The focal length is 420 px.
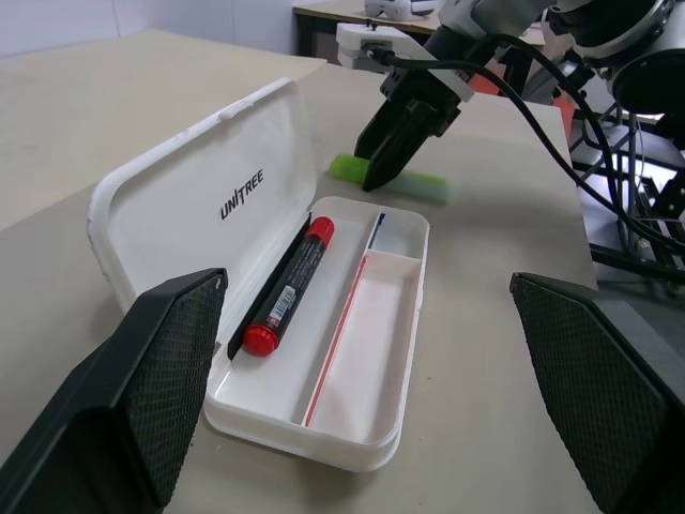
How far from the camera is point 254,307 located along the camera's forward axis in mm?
226

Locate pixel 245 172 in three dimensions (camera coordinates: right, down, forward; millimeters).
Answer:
(-51, -45, 223)

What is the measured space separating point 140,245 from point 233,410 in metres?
0.075

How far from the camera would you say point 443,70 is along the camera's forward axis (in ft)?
0.968

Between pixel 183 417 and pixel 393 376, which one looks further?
pixel 393 376

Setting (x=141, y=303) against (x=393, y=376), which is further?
(x=393, y=376)

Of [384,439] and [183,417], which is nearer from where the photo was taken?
[183,417]

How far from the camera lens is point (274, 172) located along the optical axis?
25.6 cm

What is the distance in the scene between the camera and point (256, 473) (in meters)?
0.166

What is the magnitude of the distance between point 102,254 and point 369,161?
257mm

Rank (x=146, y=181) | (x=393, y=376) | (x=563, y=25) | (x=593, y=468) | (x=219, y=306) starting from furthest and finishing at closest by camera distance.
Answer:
(x=563, y=25) > (x=393, y=376) > (x=146, y=181) > (x=219, y=306) > (x=593, y=468)

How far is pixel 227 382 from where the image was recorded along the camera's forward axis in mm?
199

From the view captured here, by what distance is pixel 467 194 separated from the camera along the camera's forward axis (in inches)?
14.76

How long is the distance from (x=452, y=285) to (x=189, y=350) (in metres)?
0.218

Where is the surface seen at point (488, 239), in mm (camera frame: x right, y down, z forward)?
(111, -15, 319)

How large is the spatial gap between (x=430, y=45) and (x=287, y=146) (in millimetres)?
143

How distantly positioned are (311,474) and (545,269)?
216 millimetres

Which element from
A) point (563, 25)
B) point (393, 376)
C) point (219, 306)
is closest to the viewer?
point (219, 306)

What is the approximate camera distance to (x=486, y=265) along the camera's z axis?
293 millimetres

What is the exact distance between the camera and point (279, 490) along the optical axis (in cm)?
16.1

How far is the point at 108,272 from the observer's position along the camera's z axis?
139 mm

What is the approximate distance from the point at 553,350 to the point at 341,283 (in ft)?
0.613

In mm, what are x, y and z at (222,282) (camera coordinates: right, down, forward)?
(-29, 6, 103)
